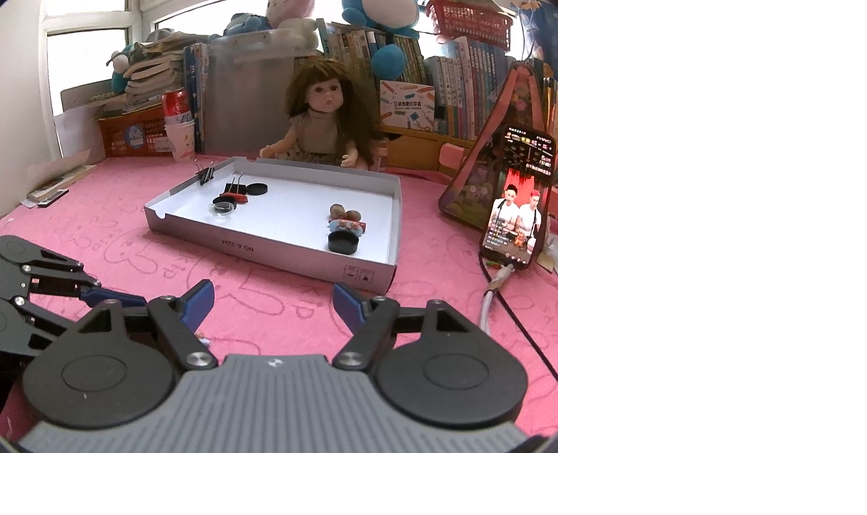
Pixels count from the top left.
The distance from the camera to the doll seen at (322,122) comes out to 44cm.
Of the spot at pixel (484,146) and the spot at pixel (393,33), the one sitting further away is the spot at pixel (393,33).
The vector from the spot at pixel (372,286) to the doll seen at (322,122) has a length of 33cm.
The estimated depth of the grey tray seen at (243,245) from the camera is 25cm.
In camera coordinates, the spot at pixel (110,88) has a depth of 71cm.
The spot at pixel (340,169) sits 40cm from the camera.
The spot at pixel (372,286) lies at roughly 21cm from the camera.
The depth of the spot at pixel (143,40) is 75cm.
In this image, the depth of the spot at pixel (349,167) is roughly 40cm.
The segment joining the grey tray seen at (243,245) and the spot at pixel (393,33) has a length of 55cm.
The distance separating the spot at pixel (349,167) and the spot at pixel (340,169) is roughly 2cm.
